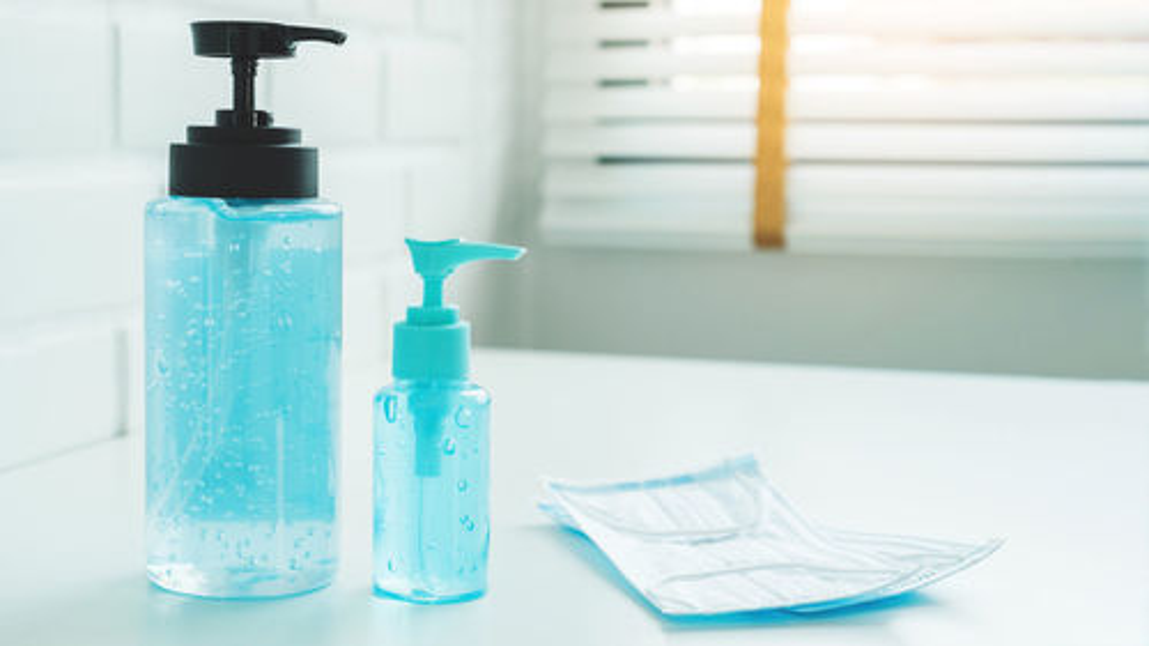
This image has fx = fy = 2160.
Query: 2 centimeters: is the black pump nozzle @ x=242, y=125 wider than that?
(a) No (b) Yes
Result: b
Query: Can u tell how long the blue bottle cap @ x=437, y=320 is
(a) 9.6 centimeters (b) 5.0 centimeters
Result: b
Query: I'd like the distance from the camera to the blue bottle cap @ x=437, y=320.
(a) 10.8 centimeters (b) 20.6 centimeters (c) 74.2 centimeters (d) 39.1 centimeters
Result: c
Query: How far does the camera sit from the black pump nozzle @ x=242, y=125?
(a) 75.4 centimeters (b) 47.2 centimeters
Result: a
